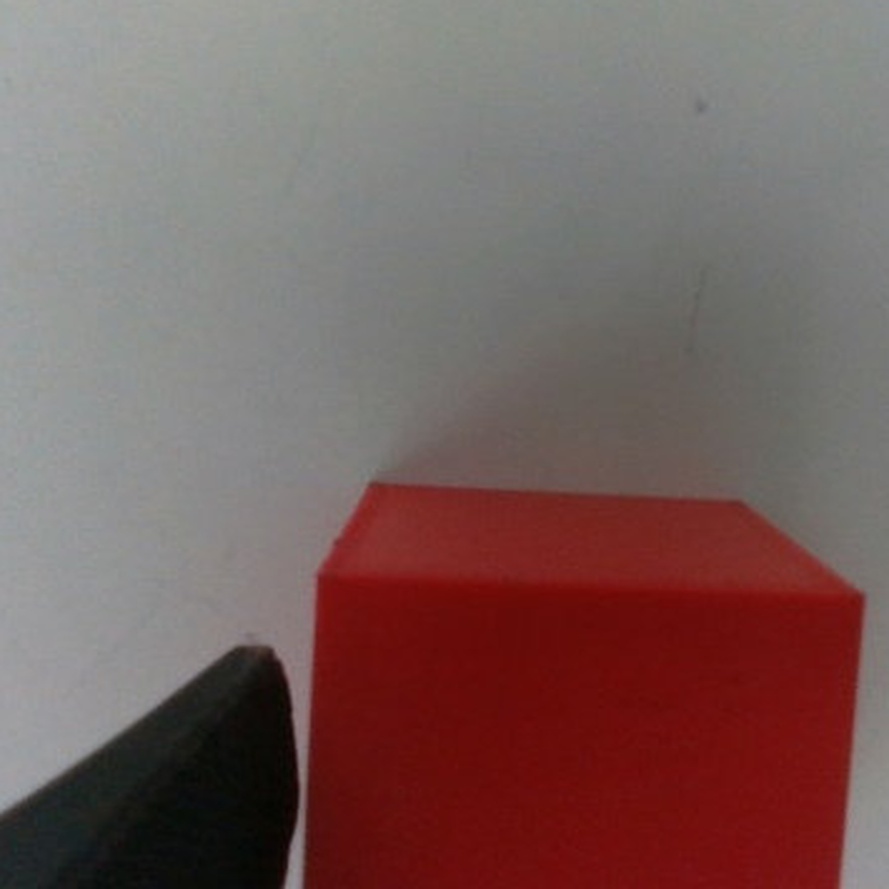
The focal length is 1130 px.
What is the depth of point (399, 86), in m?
0.142
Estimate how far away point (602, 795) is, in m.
0.100
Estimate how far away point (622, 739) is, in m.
0.100
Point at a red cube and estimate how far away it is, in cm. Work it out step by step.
Position in the image: (584, 689)
Endpoints: (315, 684), (855, 706)
Span in pixels = sqrt((855 - 315)^2 + (706 - 684)^2) = 540 px
True span: about 5.0 cm
Distance from the camera = focal length * true span / span in pixels = 1130 * 5.0 / 540 = 10.5 cm
